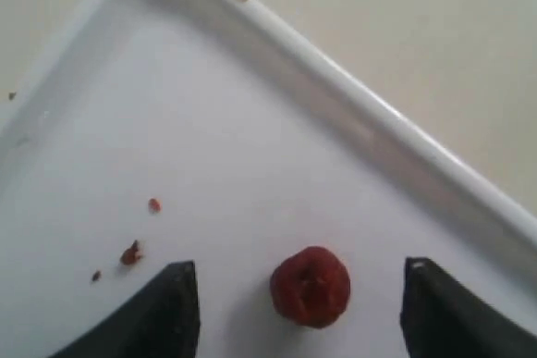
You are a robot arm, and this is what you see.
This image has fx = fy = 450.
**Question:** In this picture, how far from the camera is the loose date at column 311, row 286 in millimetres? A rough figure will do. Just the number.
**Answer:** 136

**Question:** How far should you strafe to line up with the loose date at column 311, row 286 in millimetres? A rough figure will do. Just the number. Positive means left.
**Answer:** -3

